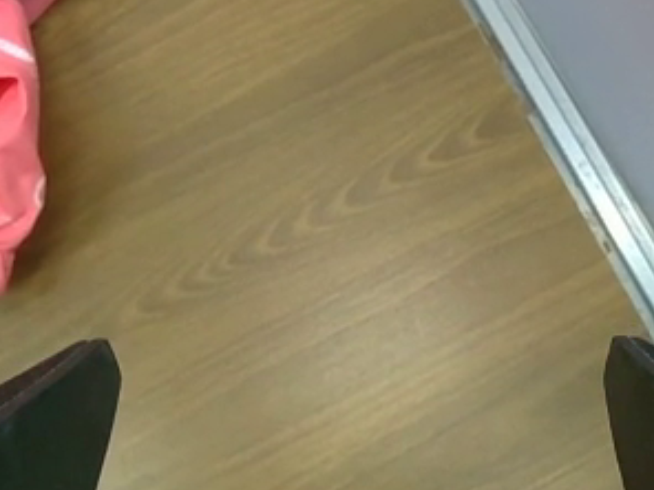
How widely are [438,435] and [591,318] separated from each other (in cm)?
9.9

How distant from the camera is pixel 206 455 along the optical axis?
1.420 feet

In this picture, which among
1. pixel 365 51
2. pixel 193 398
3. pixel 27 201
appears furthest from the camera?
pixel 365 51

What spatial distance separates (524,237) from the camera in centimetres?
45.0

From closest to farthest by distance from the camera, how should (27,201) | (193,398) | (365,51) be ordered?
(27,201) → (193,398) → (365,51)

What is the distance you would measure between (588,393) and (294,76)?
228 millimetres

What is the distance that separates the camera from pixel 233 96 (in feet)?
1.543

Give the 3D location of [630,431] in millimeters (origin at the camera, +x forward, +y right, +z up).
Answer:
(132, 47, -29)

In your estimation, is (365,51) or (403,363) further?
(365,51)

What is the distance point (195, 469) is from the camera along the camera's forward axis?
1.417ft

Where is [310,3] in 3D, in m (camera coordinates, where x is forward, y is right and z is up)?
(0.480, -0.008, 0.133)

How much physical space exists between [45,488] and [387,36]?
38.9cm

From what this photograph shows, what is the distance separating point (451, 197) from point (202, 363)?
0.506ft

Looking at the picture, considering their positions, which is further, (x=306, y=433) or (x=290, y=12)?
(x=290, y=12)

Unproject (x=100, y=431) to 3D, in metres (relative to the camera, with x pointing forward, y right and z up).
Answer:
(0.146, -0.037, -0.031)

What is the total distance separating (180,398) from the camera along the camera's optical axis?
43.9cm

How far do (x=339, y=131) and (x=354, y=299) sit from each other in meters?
0.091

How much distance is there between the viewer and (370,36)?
0.475m

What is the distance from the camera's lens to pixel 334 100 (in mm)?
468

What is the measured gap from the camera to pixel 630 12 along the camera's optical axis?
16.22 inches

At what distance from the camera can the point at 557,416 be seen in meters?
0.431

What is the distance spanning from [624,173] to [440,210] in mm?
114
